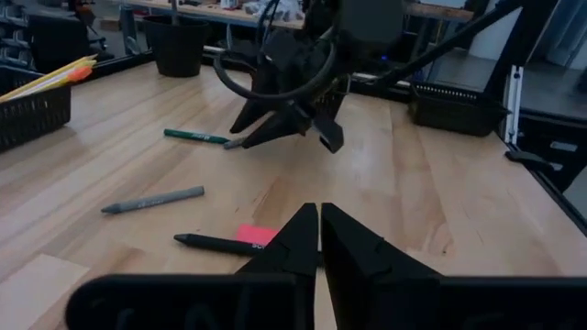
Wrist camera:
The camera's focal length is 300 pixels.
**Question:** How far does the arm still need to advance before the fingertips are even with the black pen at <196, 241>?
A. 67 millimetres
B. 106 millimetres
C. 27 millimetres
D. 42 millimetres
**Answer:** B

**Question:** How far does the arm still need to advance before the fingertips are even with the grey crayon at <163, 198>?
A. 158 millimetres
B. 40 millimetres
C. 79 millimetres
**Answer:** A

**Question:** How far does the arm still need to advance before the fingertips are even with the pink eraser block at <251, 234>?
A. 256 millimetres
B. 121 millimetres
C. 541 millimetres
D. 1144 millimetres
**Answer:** B

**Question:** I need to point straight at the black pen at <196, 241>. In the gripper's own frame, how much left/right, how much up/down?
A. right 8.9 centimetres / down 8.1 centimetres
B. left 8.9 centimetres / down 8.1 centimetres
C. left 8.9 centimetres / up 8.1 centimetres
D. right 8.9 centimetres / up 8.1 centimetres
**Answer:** B

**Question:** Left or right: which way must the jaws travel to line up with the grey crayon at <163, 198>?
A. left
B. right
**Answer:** A

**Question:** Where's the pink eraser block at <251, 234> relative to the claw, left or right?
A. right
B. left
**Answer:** B

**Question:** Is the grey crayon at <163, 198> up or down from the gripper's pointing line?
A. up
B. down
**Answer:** B

